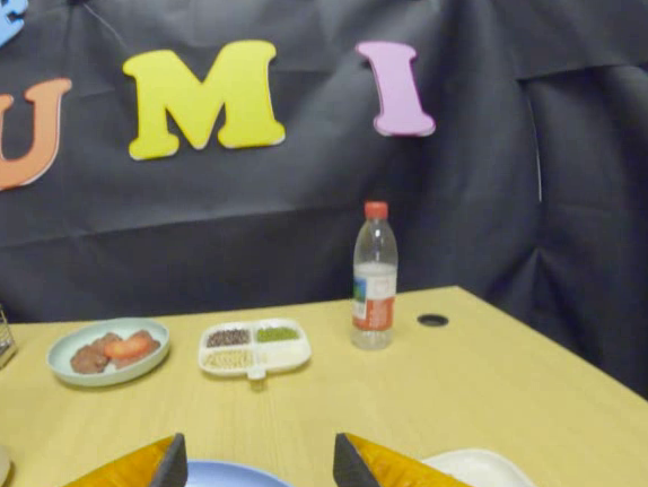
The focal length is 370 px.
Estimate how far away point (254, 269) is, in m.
0.810
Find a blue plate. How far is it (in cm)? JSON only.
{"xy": [221, 480], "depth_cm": 25.0}
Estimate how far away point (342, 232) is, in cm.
80.8
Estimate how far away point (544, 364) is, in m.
0.373
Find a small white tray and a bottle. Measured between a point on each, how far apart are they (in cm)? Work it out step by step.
Small white tray: at (252, 356), depth ≈ 48.7 cm
Bottle: at (377, 254), depth ≈ 45.5 cm
Offset across the image ≈ 22.6 cm
Depth offset = 48.7 - 45.5 = 3.2 cm
Straight-line distance = √(offset across the image² + depth offset²) = √(22.6² + 3.2²) = 22.8 cm
